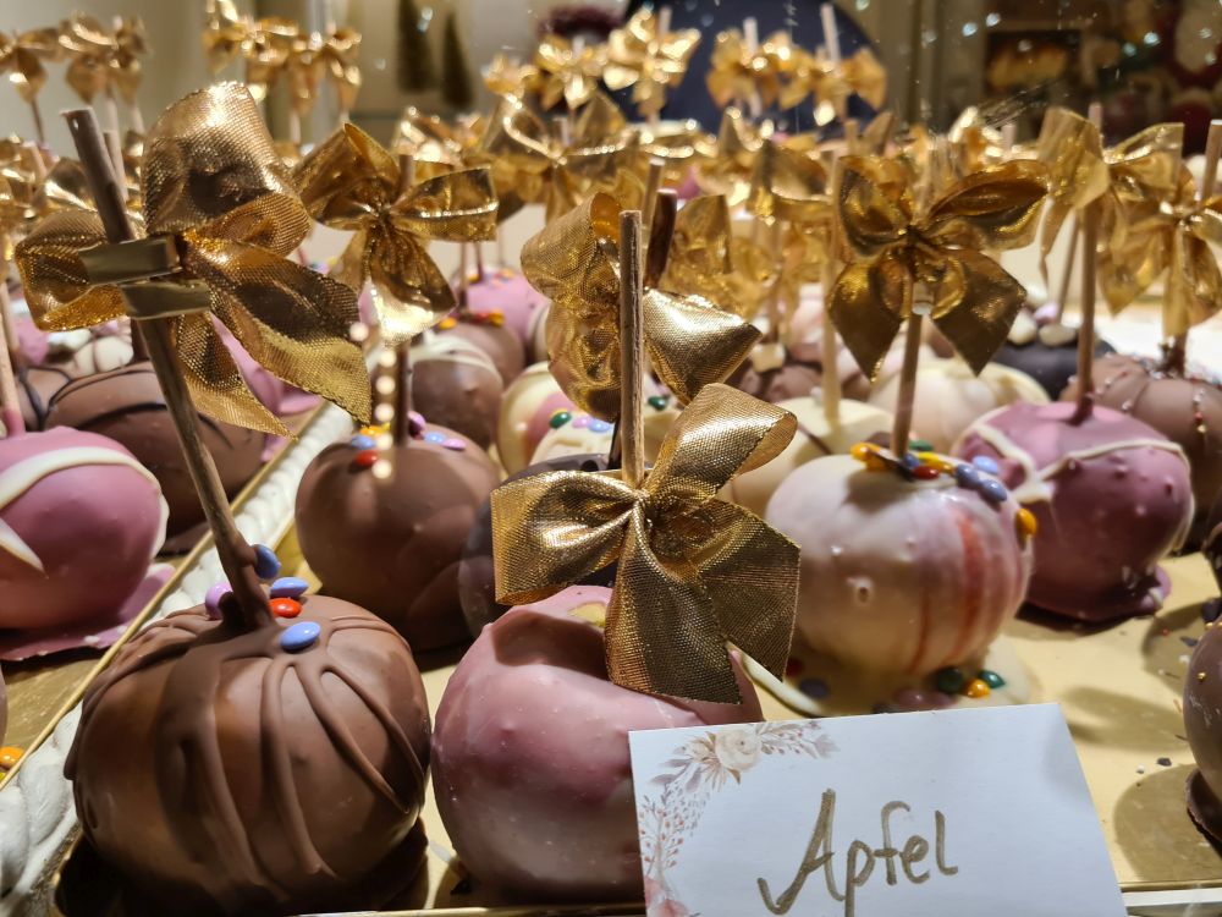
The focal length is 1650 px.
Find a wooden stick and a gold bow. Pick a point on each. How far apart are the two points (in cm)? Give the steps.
Wooden stick: at (177, 395), depth ≈ 33.1 cm
Gold bow: at (208, 264), depth ≈ 31.9 cm
Offset across the image ≈ 2.6 cm
Depth offset = 33.1 - 31.9 = 1.2 cm
Total distance = √(offset across the image² + depth offset²) = √(2.6² + 1.2²) = 2.9 cm
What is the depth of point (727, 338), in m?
0.361
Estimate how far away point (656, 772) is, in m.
0.318
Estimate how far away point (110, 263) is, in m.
0.308
